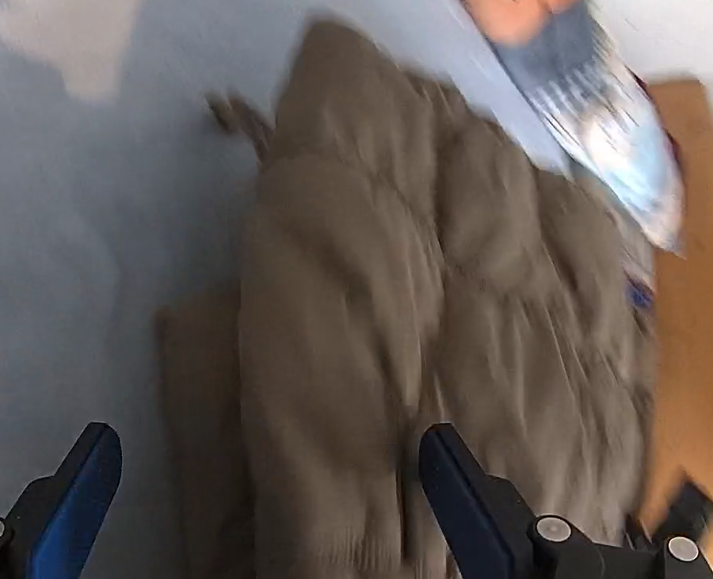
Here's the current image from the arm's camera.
### how far is point <315, 156> from the brown padded coat at <434, 287> in real life
In centimeters, please. Reply in plain English.
Roughly 5.2 cm.

### how far is point <289, 95> from point <59, 542> in real life
In centimeters, please. Reply in plain English.
Roughly 13.3 cm.

### how far is point <299, 212> from point <451, 256> in real life
In centimeters, please. Reply in plain English.
Roughly 5.7 cm.

### how far is point <261, 374> from point <41, 273> in real life
In centimeters, please. Reply in plain English.
Roughly 8.0 cm.

